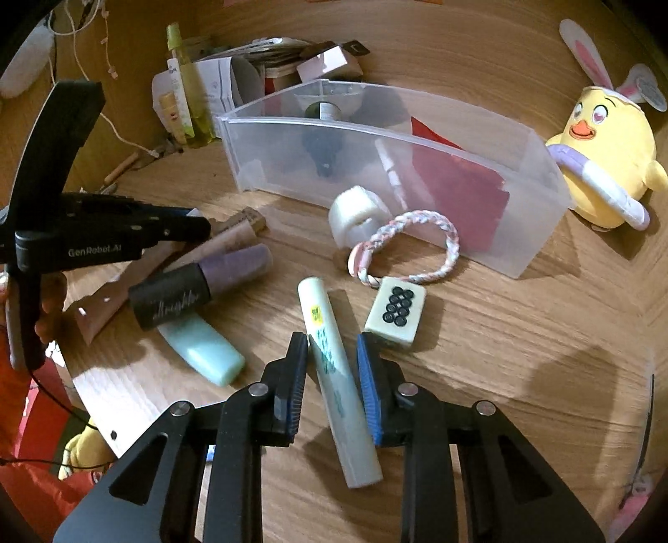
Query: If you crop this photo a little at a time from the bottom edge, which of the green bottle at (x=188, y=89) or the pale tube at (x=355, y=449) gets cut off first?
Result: the pale tube
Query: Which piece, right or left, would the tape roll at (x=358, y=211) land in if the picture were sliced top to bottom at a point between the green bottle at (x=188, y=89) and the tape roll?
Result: right
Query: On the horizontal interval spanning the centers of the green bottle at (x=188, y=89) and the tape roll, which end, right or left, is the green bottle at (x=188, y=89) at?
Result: left
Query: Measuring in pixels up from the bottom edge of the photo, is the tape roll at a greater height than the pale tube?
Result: yes
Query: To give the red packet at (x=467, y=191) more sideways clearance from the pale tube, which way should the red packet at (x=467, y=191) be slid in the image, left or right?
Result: right
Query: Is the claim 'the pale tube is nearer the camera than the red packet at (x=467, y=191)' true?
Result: yes
